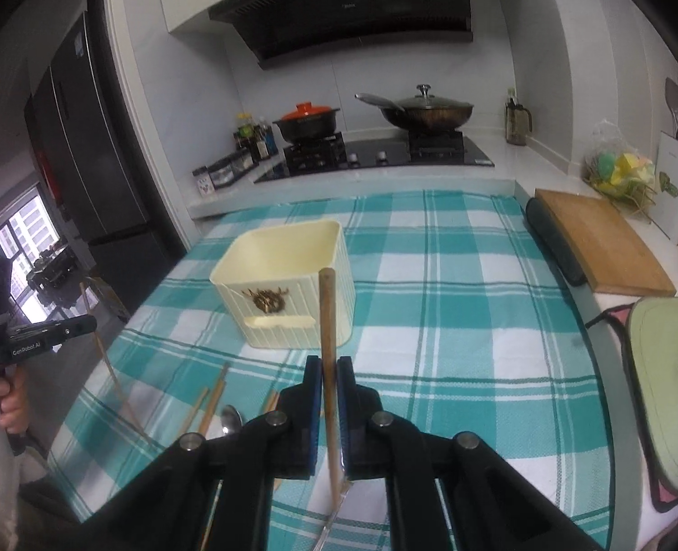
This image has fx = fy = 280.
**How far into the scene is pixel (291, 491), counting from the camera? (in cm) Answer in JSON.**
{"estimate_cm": 21.3}

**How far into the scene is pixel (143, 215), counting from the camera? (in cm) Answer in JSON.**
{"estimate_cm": 85.1}

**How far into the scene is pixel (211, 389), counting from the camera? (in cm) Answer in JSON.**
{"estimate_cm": 32.8}

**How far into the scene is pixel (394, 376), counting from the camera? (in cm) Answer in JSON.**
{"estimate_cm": 30.5}

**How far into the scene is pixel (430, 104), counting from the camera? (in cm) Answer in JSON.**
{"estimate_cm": 67.6}

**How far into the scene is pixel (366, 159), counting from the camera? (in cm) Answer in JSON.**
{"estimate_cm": 81.0}

